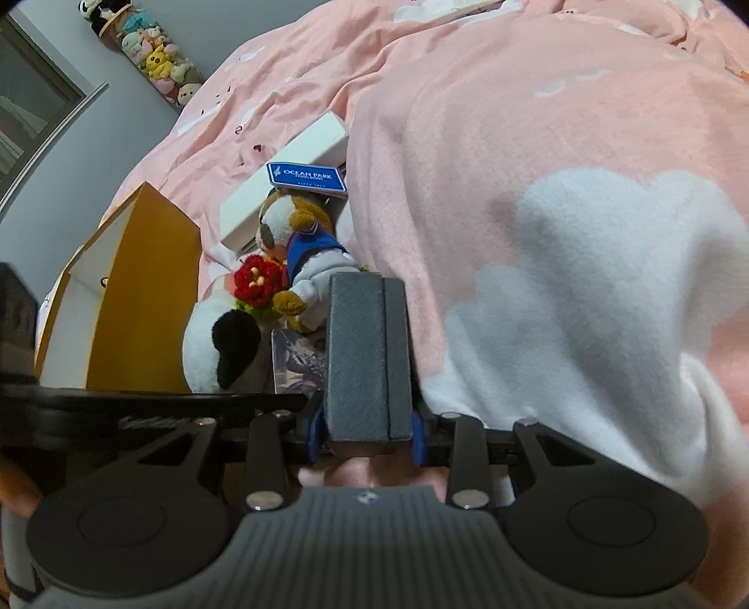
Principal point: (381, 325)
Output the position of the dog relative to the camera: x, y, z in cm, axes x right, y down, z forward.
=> (-4.9, -5.9, 23.7)
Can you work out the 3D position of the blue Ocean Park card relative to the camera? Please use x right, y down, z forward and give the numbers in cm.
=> (-5.0, -11.1, 25.9)
